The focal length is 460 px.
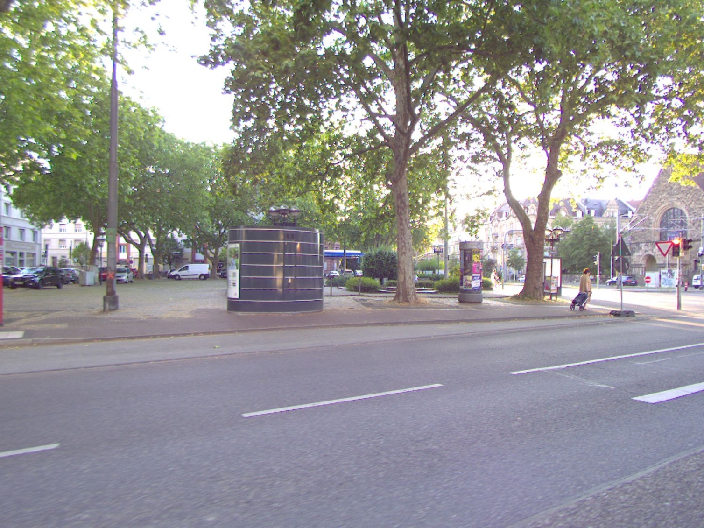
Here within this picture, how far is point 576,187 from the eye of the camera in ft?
94.4

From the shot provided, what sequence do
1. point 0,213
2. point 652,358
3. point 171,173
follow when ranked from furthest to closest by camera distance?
point 0,213, point 171,173, point 652,358

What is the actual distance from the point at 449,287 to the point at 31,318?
70.4ft

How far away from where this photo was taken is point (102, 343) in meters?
9.41

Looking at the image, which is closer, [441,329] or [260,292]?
[441,329]

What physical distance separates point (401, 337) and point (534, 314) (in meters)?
7.84

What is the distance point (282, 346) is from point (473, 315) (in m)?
8.38

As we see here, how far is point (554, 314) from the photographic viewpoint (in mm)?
17148

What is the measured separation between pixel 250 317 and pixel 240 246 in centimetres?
236

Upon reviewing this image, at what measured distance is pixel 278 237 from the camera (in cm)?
1471

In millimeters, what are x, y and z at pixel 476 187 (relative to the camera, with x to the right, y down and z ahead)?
(8320, -4922, 31216)

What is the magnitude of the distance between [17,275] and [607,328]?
31.3 meters

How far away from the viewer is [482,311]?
16.7m

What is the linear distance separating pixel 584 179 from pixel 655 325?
17.3 m

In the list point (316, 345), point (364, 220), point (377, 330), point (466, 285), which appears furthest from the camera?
point (364, 220)

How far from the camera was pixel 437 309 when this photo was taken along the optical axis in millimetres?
16758

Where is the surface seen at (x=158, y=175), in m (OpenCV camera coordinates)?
(-16.47, -7.23, 38.43)

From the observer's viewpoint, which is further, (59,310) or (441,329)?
(59,310)

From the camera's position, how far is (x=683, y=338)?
1082 cm

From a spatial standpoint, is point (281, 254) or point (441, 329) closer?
point (441, 329)

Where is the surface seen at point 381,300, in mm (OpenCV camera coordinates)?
(1195, 1479, 19332)

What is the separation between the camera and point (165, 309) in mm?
14677

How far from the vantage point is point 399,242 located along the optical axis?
792 inches
